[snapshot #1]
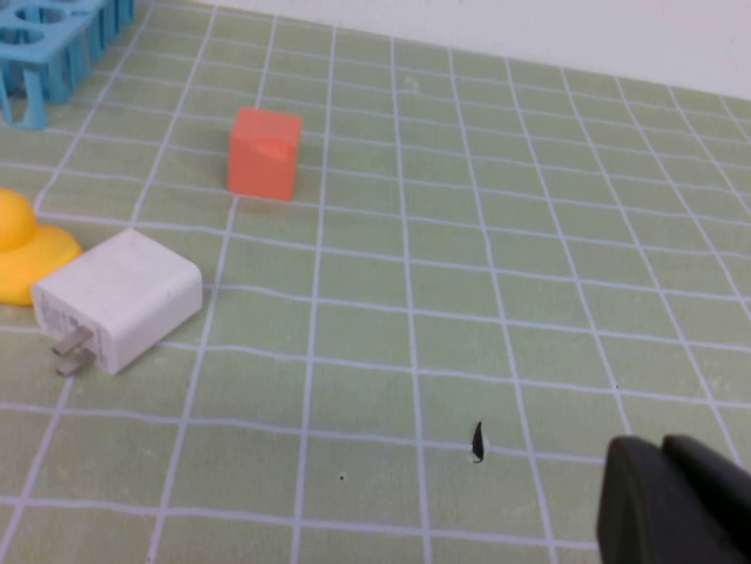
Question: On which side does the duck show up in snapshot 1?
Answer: left

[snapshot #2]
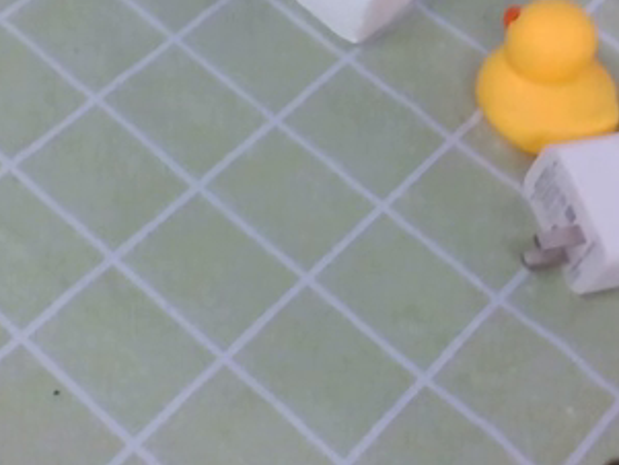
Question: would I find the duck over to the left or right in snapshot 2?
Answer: right

